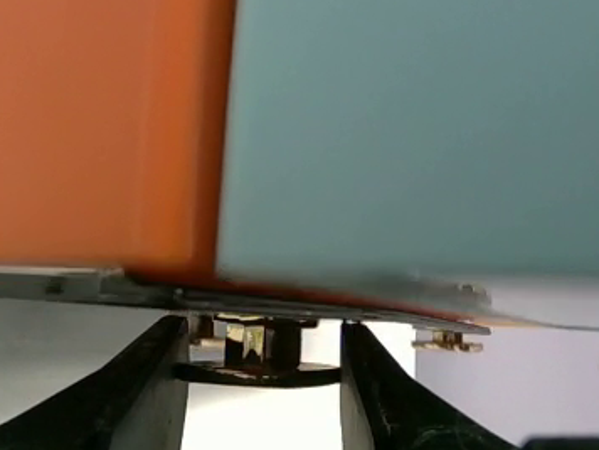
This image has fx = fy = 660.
(1) How far is the surface at x=172, y=262 from where the picture was taken?
Solution: Approximately 2.5 inches.
(2) If I'm looking through this camera, how far away is the surface at x=571, y=356?
Solution: Approximately 26.2 inches.
(3) I need to know which is nearer the camera, the surface at x=17, y=430 or the surface at x=583, y=393.
Solution: The surface at x=17, y=430.
